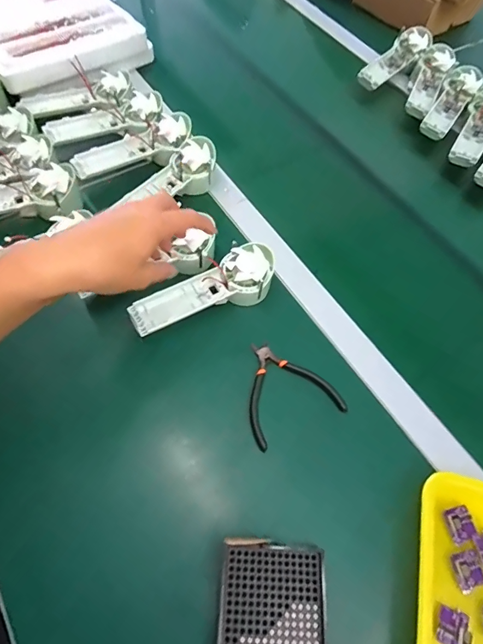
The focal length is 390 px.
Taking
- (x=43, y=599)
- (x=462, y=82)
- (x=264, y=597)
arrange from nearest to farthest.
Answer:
(x=264, y=597) < (x=43, y=599) < (x=462, y=82)

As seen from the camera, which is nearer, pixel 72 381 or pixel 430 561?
pixel 430 561

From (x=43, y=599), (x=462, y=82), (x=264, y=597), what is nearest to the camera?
(x=264, y=597)

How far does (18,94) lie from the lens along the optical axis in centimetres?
59.4

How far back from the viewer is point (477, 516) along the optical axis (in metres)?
0.372

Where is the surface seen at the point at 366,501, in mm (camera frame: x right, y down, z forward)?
(142, 203, 443)

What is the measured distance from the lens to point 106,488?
49.0 centimetres

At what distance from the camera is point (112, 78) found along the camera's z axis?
60.1cm

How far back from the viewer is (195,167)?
534mm

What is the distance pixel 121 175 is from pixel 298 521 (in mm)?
530

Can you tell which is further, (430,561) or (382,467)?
(382,467)

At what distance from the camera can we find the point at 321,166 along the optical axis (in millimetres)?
705

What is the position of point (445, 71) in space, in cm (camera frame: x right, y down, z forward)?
(35.2, -43.2, 67.4)

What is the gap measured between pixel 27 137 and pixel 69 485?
1.509 feet

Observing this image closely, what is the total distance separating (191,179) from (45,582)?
1.716ft

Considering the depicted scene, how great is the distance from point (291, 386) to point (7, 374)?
34.3cm

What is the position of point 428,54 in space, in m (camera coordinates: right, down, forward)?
(0.328, -0.469, 0.686)

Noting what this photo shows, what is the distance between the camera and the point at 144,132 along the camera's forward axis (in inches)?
22.48

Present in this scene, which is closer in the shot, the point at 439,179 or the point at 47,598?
the point at 47,598

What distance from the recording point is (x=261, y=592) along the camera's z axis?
333 mm

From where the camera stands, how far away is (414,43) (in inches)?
27.30

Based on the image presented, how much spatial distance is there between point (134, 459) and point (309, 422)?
0.769 feet

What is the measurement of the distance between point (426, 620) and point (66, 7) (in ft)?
3.188
